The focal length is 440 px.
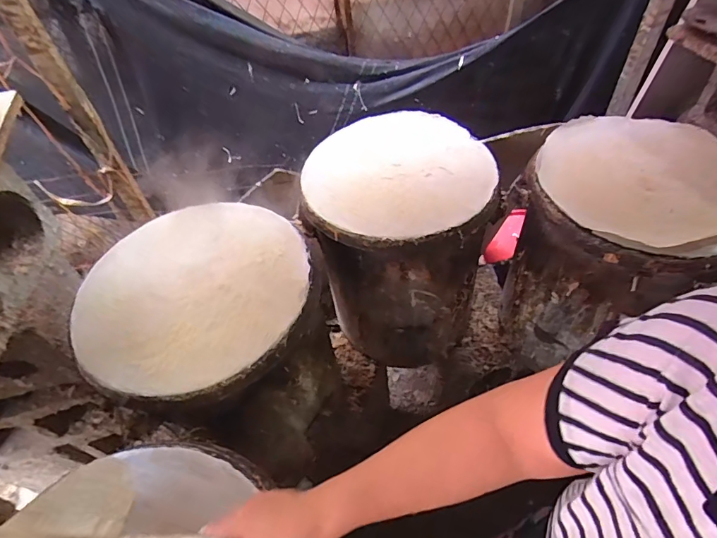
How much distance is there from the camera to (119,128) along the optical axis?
56.72 inches

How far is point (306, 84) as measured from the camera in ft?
4.72

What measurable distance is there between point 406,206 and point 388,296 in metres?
0.20

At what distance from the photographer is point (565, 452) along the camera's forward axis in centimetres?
31.7

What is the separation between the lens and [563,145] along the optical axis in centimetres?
83.4

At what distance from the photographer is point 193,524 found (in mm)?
499

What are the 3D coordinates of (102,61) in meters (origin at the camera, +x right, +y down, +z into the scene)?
(-0.744, -0.605, 1.316)

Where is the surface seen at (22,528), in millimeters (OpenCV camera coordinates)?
(-368, 285, 499)

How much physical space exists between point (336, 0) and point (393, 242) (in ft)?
3.48

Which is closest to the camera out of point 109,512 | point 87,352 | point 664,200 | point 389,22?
point 109,512

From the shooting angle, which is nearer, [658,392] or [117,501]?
[658,392]

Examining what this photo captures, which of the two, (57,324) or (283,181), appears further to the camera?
(283,181)

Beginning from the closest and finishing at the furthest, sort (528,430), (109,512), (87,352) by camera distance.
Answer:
(528,430) → (109,512) → (87,352)

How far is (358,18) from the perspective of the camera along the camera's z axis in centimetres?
146.1

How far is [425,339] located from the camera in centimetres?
102.0

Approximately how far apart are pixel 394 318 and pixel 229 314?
0.39 m

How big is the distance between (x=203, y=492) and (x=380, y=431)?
0.92 metres

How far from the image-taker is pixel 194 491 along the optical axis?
521mm

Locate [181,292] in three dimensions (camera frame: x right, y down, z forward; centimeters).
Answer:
(-27.7, 3.7, 70.5)

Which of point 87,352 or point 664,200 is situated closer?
point 87,352

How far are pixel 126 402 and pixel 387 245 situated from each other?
45.3 cm

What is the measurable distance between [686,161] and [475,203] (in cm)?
42.3

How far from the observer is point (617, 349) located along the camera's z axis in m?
0.29
